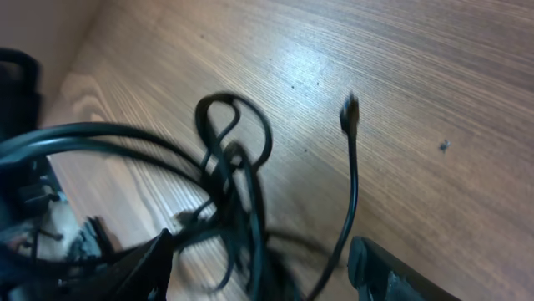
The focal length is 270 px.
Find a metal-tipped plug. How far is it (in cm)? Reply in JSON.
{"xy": [349, 114], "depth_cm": 30.5}
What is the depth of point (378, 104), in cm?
29.0
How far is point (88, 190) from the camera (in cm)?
54.8
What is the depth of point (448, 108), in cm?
25.7
